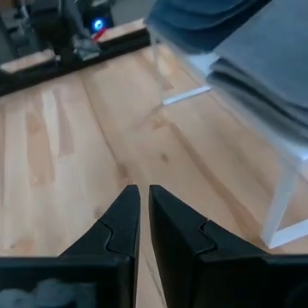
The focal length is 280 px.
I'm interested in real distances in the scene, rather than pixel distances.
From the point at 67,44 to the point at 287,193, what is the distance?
1.928 ft

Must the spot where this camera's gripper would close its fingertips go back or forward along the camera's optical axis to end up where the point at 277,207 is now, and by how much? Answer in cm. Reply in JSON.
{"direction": "forward", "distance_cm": 16.3}

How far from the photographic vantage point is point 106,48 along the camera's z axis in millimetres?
716

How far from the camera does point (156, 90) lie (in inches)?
22.94

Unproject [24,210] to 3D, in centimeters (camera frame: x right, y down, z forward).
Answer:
(-19.8, 8.6, 40.3)

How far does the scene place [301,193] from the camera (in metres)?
0.373

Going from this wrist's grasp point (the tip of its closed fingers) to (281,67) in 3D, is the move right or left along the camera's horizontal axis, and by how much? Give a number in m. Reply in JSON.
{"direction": "right", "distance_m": 0.088}

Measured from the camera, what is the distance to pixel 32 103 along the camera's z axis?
613mm

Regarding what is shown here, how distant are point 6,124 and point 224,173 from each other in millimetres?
459

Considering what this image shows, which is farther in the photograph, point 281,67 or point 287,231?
point 287,231

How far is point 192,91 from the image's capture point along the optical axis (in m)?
0.560

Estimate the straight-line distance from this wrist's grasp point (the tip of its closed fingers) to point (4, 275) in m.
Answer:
0.080

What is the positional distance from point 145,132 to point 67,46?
1.084 feet

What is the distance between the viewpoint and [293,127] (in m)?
0.204

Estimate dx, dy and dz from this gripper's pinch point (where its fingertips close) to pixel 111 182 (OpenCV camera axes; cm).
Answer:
(-6.4, 2.6, 31.3)

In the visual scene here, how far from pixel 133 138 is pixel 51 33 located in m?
0.337

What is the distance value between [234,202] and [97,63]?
0.508m

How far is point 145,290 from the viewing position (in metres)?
0.308

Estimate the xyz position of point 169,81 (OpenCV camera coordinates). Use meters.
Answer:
(0.032, -0.154, 0.596)

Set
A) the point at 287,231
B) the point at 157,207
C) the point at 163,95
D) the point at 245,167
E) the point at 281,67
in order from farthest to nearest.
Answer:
the point at 163,95, the point at 245,167, the point at 287,231, the point at 281,67, the point at 157,207

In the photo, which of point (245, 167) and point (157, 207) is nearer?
point (157, 207)

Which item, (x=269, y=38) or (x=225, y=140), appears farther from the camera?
(x=225, y=140)

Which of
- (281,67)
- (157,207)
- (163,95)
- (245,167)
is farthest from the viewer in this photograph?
(163,95)

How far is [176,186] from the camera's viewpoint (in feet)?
1.328

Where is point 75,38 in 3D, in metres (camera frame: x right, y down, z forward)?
(-0.188, -0.278, 0.645)

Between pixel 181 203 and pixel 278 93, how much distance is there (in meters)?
0.140

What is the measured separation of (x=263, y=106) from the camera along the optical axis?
21.1cm
